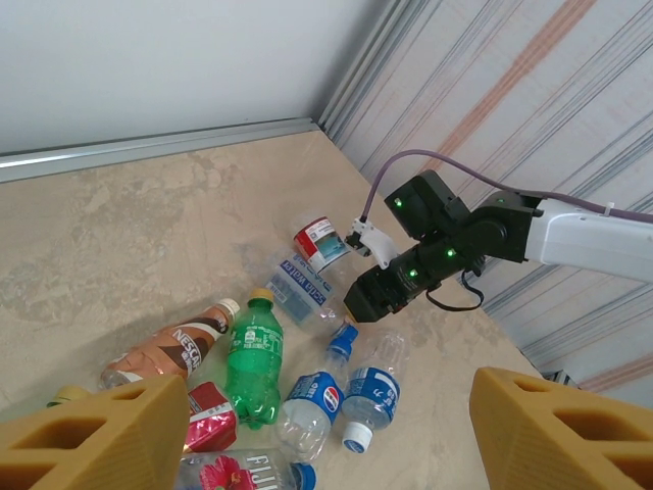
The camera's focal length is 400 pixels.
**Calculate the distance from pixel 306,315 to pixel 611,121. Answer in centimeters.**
I get 56.6 centimeters.

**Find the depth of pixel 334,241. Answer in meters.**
Roughly 0.587 meters.

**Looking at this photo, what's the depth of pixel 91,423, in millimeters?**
That's 71 millimeters.

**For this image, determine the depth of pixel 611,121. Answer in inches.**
It's about 24.5 inches away.

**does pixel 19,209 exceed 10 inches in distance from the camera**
yes

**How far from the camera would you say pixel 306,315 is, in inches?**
I'd say 20.7 inches.

